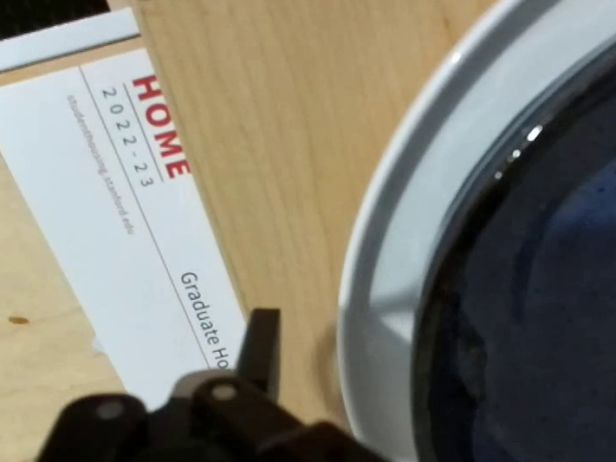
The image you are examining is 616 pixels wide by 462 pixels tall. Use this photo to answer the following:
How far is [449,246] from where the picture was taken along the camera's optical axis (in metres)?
0.18

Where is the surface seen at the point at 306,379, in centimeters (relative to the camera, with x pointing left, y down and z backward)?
(0.0, 5.2, -22.2)

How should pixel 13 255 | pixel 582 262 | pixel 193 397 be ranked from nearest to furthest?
pixel 193 397 → pixel 582 262 → pixel 13 255

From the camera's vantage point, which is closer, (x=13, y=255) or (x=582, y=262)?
(x=582, y=262)

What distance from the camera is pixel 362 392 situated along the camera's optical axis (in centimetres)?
20.6

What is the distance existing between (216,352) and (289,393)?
43 millimetres

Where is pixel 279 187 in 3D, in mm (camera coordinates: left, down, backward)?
(8, -13, -193)

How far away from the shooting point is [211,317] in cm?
24.6

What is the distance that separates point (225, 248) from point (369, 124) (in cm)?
5.9

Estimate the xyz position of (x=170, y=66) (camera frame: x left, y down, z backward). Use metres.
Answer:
(0.037, -0.044, -0.176)

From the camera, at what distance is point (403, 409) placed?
215 mm

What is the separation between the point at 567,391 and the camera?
20.6 cm

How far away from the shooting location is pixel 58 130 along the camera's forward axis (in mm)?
210

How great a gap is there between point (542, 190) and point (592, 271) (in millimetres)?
34

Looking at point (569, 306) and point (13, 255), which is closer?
point (569, 306)

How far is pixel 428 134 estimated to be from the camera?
0.18 m

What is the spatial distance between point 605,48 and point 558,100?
17mm

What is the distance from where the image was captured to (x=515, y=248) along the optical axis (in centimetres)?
18.6

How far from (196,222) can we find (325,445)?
0.480 feet

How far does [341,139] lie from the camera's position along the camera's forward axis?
0.616 ft

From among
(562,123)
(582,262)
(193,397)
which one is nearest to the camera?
(193,397)

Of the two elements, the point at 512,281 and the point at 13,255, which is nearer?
the point at 512,281

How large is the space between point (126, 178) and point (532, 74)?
0.13 m
